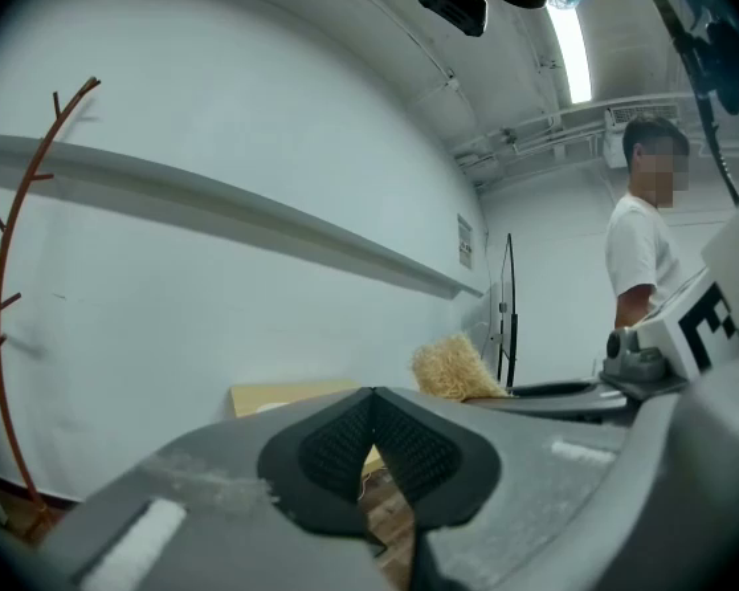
Q: i need the depth for the spot at 397,415
Give it in inches.
A: 3 inches
Q: Which of the scrubber at 453,370 and the spot at 250,118 is at the front, depth-wise?
A: the scrubber at 453,370
Q: Quick one: depth of the spot at 264,255 (inches)?
A: 31 inches
Q: Who is nearer to the camera, the spot at 396,243 or the spot at 288,153?
A: the spot at 288,153
Q: What depth does the camera see the spot at 310,104 at (inches)?
A: 29 inches
Q: does the spot at 522,174 sit further than 42 inches away from the lens
(yes/no)
A: yes
